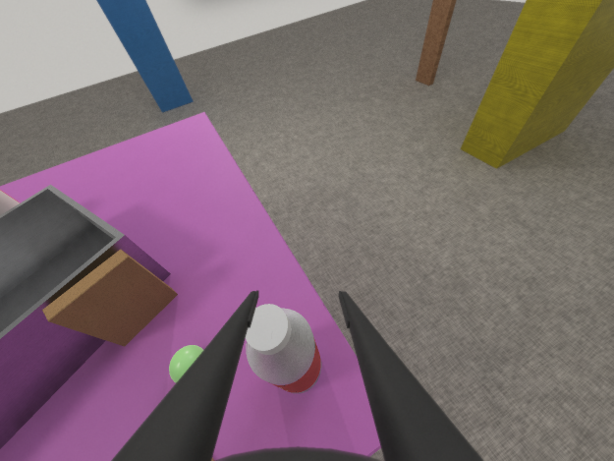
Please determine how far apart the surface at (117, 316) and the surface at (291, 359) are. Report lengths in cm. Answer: 24.3
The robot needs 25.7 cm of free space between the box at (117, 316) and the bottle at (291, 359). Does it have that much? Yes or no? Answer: no
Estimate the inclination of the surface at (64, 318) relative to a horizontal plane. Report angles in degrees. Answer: 90
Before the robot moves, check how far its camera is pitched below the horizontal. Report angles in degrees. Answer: 52
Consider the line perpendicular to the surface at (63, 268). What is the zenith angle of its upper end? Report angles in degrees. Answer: 0
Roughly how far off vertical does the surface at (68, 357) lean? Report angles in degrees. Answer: 0
